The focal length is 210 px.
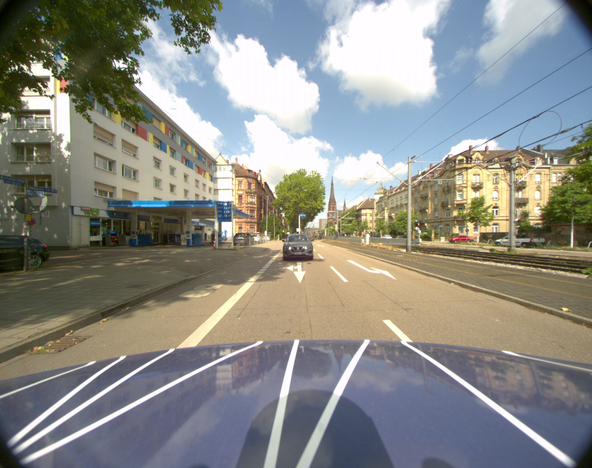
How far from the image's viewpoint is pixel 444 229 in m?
50.5

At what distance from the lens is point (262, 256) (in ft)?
52.1

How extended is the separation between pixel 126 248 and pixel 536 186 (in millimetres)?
75492

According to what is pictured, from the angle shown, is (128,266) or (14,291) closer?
(14,291)

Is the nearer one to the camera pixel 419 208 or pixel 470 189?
pixel 470 189

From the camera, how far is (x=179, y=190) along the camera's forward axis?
3461 cm

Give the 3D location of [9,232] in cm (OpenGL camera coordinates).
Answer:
(-2499, 33, -1806)

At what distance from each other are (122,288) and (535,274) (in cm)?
1486

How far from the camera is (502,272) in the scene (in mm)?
7975

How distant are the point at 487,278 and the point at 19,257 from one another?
16914 mm

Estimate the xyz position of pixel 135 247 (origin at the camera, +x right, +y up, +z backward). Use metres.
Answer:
(-18.38, -1.23, -23.68)

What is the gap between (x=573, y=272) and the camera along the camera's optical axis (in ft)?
29.4

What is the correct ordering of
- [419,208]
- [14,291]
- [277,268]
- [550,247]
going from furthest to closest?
[419,208] > [550,247] > [277,268] > [14,291]

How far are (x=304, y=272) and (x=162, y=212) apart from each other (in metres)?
25.2

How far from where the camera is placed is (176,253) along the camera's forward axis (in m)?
16.5

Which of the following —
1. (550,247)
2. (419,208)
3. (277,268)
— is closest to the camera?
(277,268)

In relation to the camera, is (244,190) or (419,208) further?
(419,208)

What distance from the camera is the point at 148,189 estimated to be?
90.1 feet

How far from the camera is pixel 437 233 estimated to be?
46.4 m

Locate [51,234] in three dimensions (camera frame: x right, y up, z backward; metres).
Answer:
(-21.35, 0.18, -18.07)

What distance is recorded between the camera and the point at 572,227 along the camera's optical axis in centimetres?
2255

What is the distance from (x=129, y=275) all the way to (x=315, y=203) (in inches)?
1952

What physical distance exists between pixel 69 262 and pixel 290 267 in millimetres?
12398
